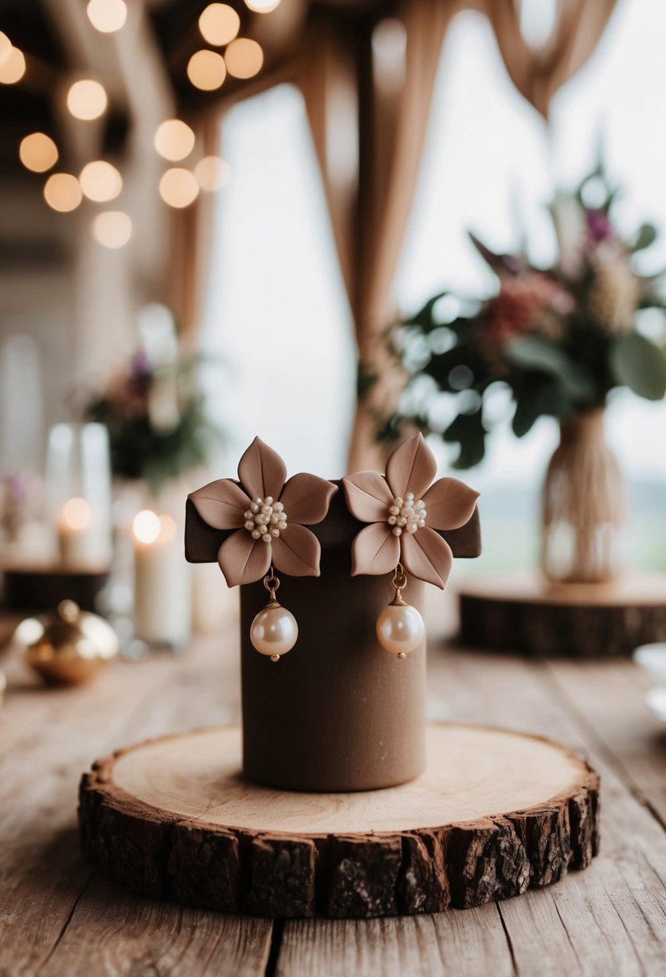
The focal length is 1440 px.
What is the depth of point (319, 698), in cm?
40.4
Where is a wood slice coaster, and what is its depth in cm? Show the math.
Pixel: (341, 838)
Edge pixels: (83, 831), (594, 823)
Span in the image = √((594 - 83)² + (831 - 823)²) = 511 px
Physical span ≈ 13.9 cm
Depth = focal length · physical span / span in the image = 1440 · 13.9 / 511 = 39.2 cm
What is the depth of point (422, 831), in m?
0.380
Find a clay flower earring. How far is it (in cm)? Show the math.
Pixel: (406, 533)
Edge pixels: (397, 654), (412, 435)
Span in the image = √((412 - 397)² + (654 - 435)²) = 220 px
Physical span ≈ 6.1 cm
Depth = focal length · physical span / span in the image = 1440 · 6.1 / 220 = 39.9 cm
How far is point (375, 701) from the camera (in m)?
0.406
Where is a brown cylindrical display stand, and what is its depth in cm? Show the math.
Pixel: (332, 672)
Edge pixels: (335, 496), (344, 788)
Span in the image = √((344 - 335)² + (788 - 496)²) = 292 px
Physical span ≈ 8.2 cm
Depth = focal length · physical span / span in the image = 1440 · 8.2 / 292 = 40.4 cm
